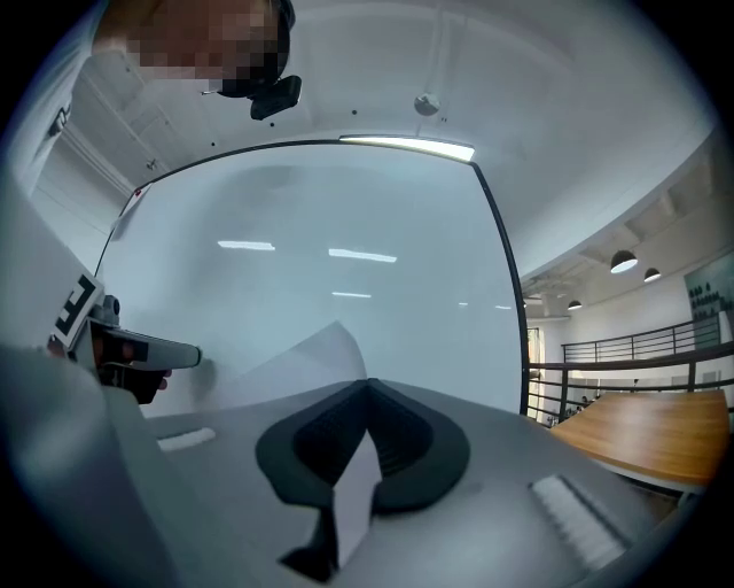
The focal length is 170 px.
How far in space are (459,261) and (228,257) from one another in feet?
1.195

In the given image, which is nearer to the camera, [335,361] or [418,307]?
[335,361]

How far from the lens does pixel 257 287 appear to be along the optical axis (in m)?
0.219

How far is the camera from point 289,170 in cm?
29.0

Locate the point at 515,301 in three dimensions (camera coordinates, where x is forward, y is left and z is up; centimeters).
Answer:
(24.3, -25.3, -1.5)

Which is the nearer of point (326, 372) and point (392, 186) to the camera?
point (326, 372)

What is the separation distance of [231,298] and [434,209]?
35.7 cm

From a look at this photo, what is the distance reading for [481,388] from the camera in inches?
7.90

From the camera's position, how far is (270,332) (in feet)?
0.667

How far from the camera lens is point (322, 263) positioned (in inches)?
9.29

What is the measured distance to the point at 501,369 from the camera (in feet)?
0.689

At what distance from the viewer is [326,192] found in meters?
0.275

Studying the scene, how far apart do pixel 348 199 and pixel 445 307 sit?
0.763 ft

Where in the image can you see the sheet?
(354,493)

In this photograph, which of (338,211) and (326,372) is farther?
(338,211)

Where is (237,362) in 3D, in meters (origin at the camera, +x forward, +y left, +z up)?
(0.188, 0.169, -0.091)

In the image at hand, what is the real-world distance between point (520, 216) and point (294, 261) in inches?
133.86

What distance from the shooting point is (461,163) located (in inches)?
13.43
